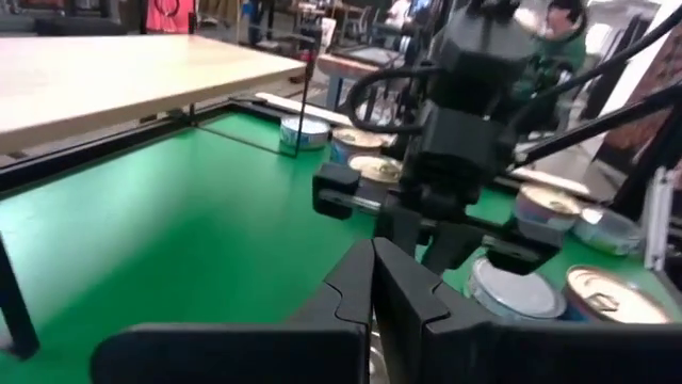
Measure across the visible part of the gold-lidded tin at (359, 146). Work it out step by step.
Real span ≈ 8.0 cm
Endpoints: (331, 144), (380, 149)
Span in the image = √((380 - 331)² + (149 - 144)²) = 49 px
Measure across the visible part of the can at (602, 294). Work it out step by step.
Real span ≈ 8.3 cm
Endpoints: (564, 292), (651, 297)
Span in the image = √((651 - 564)² + (297 - 292)²) = 87 px
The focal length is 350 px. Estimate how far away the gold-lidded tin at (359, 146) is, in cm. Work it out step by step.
Distance = focal length · real span / span in the image = 350 · 8.0 / 49 = 57.1 cm
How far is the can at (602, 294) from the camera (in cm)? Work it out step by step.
Distance = focal length · real span / span in the image = 350 · 8.3 / 87 = 33.4 cm
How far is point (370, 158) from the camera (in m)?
0.51
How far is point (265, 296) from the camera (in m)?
0.30
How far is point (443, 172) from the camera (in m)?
0.23
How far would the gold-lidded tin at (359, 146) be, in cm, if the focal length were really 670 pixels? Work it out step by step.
Distance = focal length · real span / span in the image = 670 · 8.0 / 49 = 109.4 cm
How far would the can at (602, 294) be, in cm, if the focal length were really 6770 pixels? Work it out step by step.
Distance = focal length · real span / span in the image = 6770 · 8.3 / 87 = 645.9 cm
